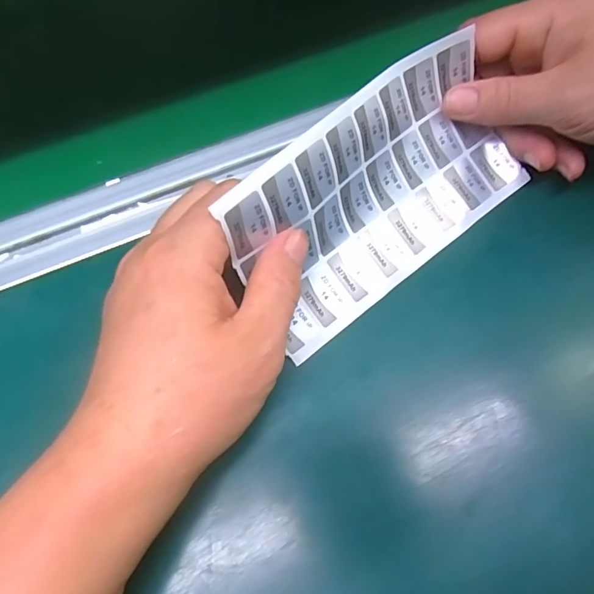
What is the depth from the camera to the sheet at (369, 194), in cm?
22.0
